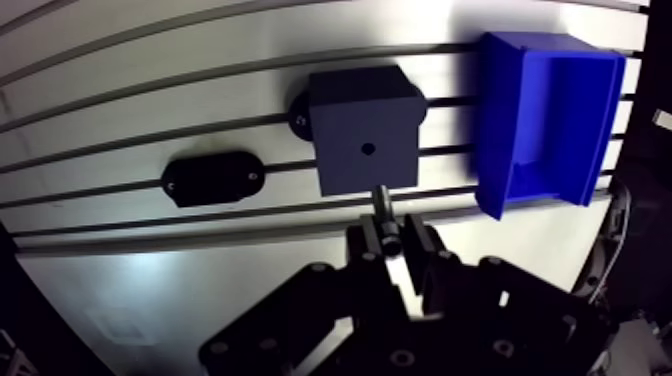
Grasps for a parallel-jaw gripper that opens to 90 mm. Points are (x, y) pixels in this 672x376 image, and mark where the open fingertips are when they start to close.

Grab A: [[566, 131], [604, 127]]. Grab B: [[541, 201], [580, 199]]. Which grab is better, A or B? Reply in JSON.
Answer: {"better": "A", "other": "slips"}

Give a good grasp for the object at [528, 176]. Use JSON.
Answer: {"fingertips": [[475, 116], [520, 131]]}

